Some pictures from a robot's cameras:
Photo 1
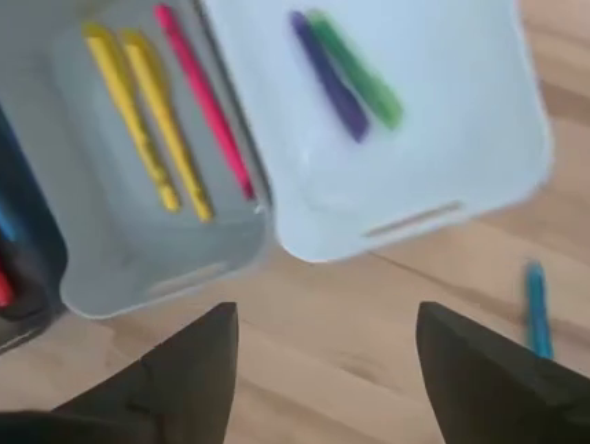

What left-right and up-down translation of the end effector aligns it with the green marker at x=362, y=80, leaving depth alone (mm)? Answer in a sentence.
To center the green marker at x=362, y=80 on the tool axis, the gripper moves 35 mm right and 54 mm up.
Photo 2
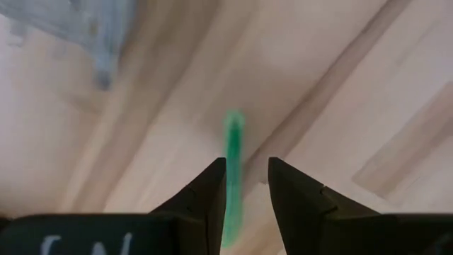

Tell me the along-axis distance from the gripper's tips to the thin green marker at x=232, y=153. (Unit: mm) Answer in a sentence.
Only counting the approach direction, the thin green marker at x=232, y=153 is forward of the fingertip plane by 20 mm.
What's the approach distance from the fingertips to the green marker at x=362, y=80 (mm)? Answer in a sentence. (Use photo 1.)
Moving straight along its axis, the tool tip reaches the level of the green marker at x=362, y=80 after 202 mm.
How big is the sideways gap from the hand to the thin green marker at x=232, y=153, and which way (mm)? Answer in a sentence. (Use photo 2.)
The arm's lateral step to align the jaws with the thin green marker at x=232, y=153 is 8 mm left.
